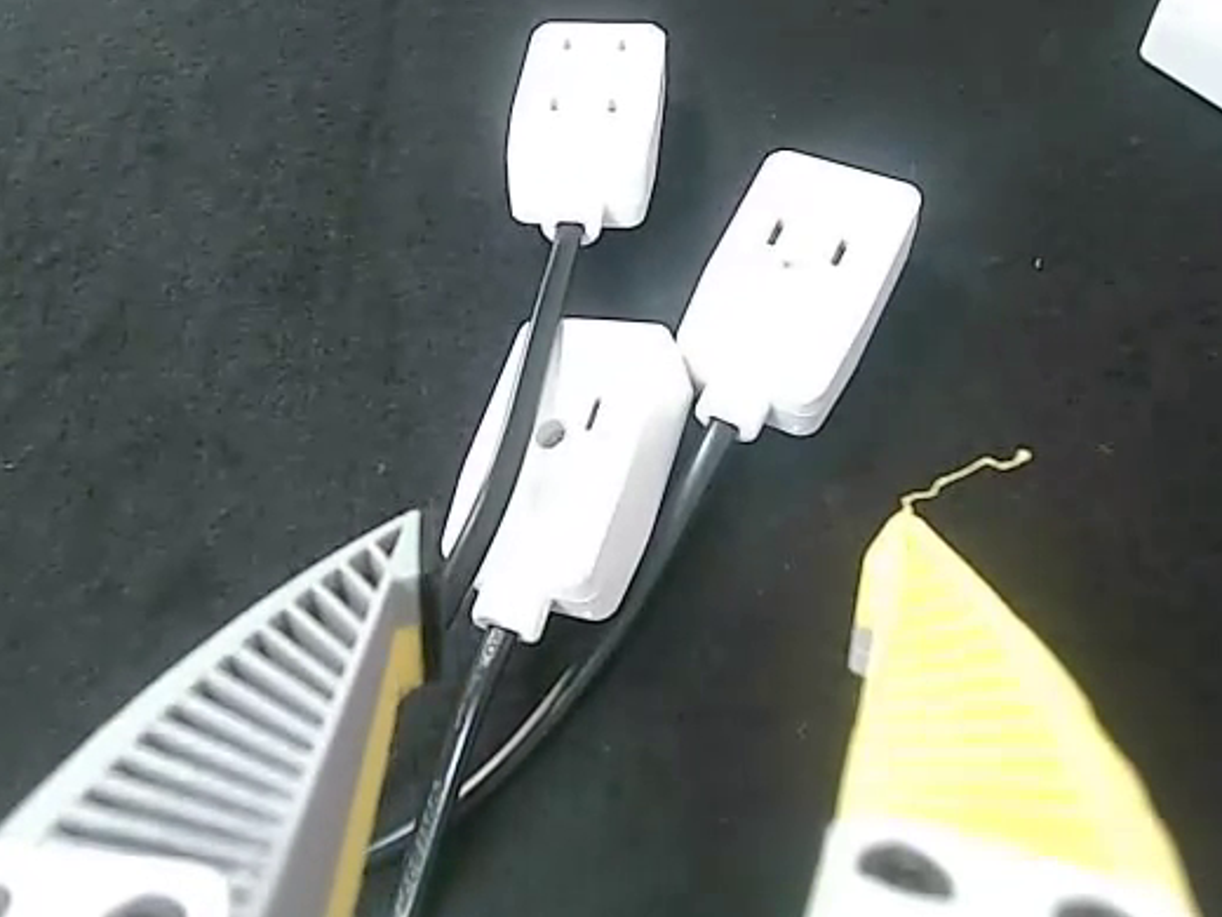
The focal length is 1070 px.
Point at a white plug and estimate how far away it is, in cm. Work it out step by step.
Location: (797, 283)
Edges: (712, 259), (869, 333)
Span in the image = sqrt((869 - 712)^2 + (333 - 259)^2) = 174 px
Physical span: about 3.0 cm
Distance from the camera = focal length * physical span / span in the image = 1070 * 3.0 / 174 = 18.4 cm
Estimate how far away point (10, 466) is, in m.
0.21
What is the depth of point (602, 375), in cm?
17.8
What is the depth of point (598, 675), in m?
0.17
